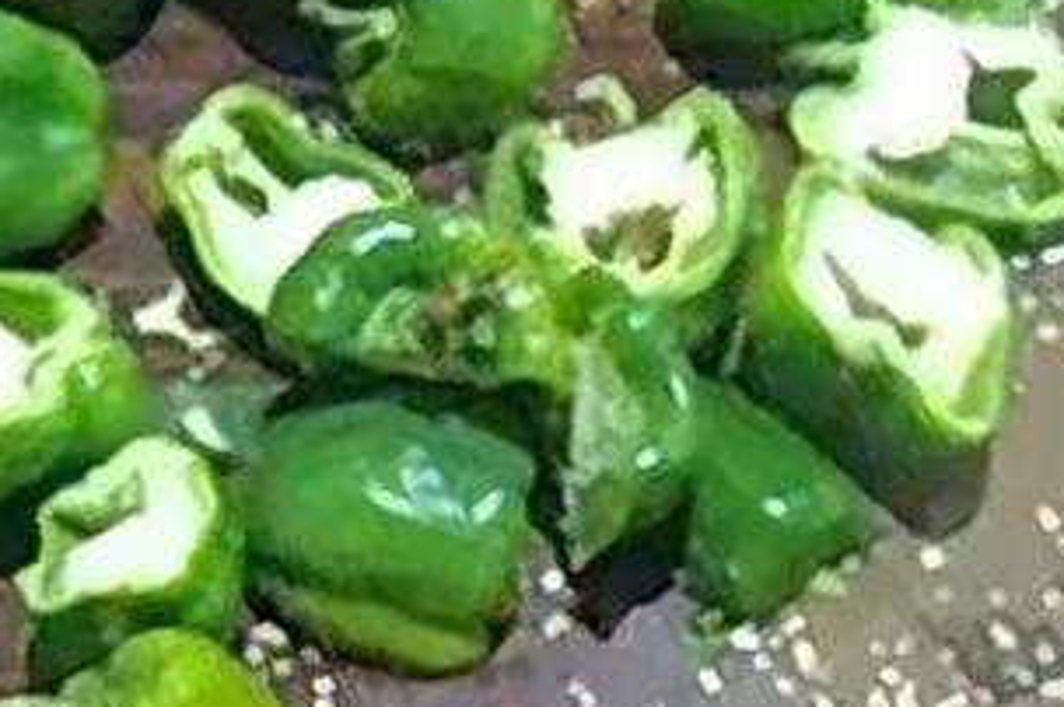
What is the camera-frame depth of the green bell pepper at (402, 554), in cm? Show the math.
Opposite edges: (242, 537), (538, 537)
Real span across the line of sight ≈ 6.8 cm
Span in the image = 538 - 242 = 296 px
Focal length ≈ 2460 px
Depth = focal length × real span / span in the image = 2460 × 6.8 / 296 = 56.5 cm
